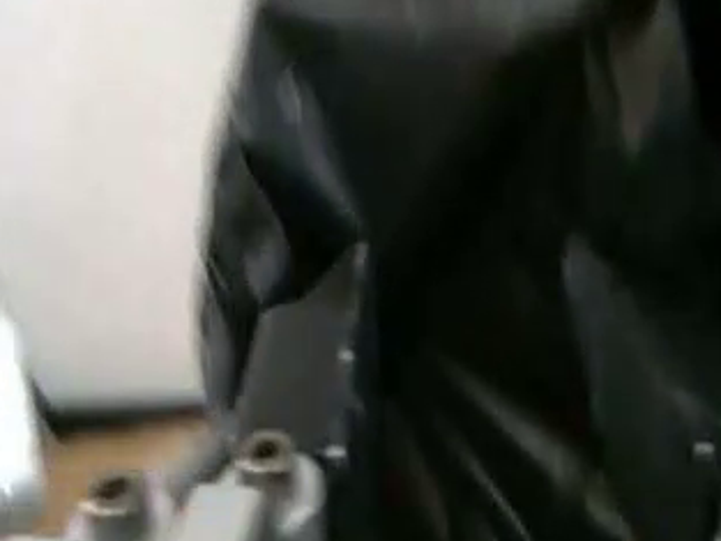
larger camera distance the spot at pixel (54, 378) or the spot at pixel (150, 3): the spot at pixel (54, 378)
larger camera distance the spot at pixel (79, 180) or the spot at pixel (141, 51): the spot at pixel (79, 180)
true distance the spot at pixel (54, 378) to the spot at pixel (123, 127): 32.2 centimetres
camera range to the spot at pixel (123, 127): 64.5 centimetres
